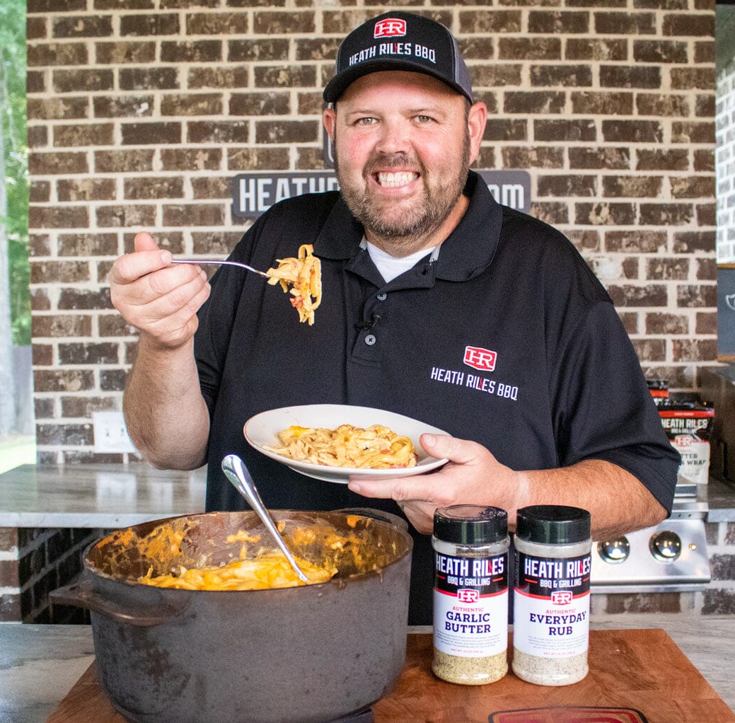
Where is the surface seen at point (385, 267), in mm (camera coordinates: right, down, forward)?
(38, -202, 1756)

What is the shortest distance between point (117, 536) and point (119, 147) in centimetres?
214

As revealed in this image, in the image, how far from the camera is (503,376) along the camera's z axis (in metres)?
1.63

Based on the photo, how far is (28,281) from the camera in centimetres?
302

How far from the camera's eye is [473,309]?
5.50 ft

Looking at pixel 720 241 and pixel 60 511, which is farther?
pixel 720 241

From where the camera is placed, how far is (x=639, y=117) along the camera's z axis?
2860 mm

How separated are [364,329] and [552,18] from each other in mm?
1755

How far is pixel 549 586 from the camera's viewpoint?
39.5 inches

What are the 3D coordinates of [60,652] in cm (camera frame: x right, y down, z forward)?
(-51, 48, 134)

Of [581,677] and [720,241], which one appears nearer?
[581,677]

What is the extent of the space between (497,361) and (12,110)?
7.58 ft

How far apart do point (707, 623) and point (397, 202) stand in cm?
99

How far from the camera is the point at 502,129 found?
112 inches

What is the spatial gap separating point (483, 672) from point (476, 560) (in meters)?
0.15

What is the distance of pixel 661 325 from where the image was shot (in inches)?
114

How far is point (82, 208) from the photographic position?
2.91 meters

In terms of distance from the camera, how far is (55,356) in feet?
9.62

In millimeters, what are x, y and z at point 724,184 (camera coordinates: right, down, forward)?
(1398, -691, 3174)

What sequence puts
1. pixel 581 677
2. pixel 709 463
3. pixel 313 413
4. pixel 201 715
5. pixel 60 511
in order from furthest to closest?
pixel 709 463
pixel 60 511
pixel 313 413
pixel 581 677
pixel 201 715

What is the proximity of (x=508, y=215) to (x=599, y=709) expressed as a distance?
45.5 inches

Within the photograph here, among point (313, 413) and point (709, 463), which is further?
point (709, 463)

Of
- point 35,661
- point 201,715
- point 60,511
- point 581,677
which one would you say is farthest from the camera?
point 60,511
